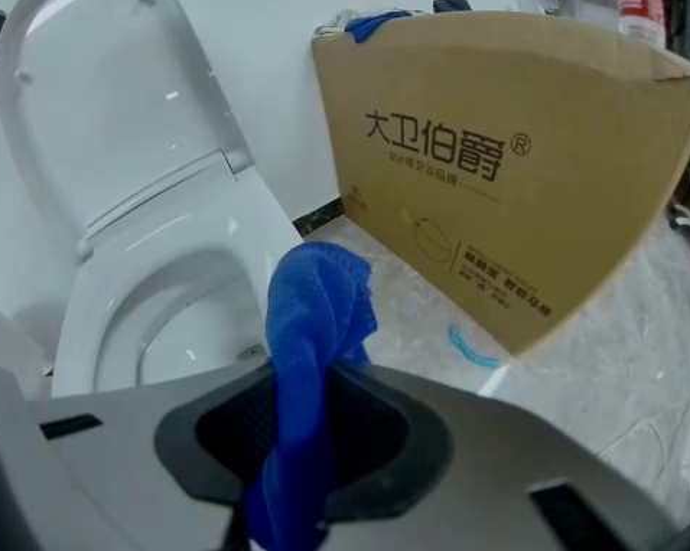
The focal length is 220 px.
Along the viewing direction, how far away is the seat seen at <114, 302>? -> Approximately 19.3 centimeters.
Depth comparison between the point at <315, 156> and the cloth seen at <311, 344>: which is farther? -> The point at <315, 156>.
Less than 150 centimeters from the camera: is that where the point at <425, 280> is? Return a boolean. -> True
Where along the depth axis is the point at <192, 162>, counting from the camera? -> Approximately 29.2 centimeters.
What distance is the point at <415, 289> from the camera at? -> Approximately 67.1 centimeters.
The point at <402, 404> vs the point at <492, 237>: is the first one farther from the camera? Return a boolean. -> False
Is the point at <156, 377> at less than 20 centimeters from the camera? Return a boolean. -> False
